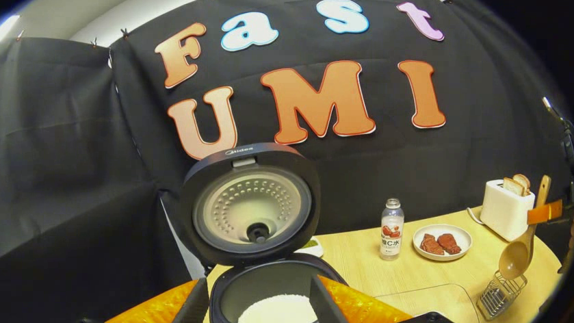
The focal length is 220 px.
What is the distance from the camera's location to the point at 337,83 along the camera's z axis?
0.694 metres

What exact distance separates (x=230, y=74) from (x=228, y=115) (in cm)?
18.9

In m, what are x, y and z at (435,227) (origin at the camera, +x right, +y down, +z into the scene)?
(0.525, 0.225, 0.595)

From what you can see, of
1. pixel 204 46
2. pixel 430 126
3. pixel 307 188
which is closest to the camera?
pixel 307 188

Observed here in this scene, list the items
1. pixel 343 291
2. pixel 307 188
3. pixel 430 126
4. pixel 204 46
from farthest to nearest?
pixel 204 46 → pixel 430 126 → pixel 307 188 → pixel 343 291

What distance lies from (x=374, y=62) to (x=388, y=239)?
636 millimetres

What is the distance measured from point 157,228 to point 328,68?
109.8 centimetres

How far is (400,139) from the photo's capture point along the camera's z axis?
0.671 metres

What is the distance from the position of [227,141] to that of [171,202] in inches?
20.40

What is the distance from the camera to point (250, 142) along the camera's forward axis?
812 mm

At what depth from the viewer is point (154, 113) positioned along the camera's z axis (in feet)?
3.027

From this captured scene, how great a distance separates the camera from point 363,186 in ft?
2.412

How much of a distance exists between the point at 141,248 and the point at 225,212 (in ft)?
2.471

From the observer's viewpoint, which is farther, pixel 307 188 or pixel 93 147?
pixel 93 147

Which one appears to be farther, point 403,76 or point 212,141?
point 212,141

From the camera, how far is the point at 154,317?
63 mm

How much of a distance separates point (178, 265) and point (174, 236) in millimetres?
188

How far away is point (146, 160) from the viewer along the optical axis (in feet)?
3.101

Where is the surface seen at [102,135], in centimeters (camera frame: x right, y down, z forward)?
(-80.6, -17.4, 71.7)

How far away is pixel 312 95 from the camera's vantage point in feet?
2.378

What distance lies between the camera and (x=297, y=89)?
734 millimetres

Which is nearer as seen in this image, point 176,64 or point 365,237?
point 365,237

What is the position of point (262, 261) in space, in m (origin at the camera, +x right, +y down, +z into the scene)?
(-0.043, 0.219, 0.383)
